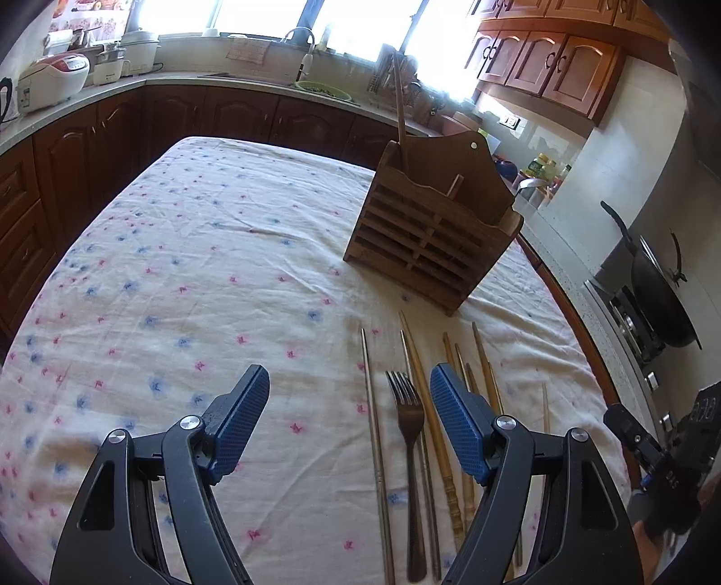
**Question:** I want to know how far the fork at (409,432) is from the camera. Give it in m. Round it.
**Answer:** Looks like 0.18 metres.

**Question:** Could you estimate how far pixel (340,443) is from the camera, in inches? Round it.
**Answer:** It's about 7 inches away.

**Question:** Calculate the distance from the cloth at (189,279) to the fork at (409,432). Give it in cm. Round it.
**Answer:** 22 centimetres

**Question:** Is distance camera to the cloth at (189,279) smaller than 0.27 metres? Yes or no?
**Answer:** yes

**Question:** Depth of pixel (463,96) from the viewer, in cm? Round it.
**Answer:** The camera is 145 centimetres from pixel (463,96).

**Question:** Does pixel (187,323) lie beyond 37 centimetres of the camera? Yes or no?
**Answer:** no

